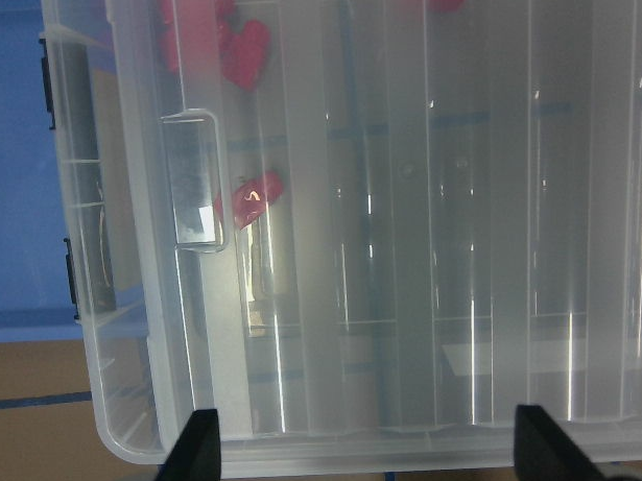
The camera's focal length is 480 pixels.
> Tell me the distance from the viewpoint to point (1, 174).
18.2 in
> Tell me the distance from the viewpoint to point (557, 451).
4.6 in
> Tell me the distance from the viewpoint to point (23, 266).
18.7 in
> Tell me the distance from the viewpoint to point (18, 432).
19.9 in
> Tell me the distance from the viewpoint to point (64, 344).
19.3 in
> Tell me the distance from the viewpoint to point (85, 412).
19.8 in
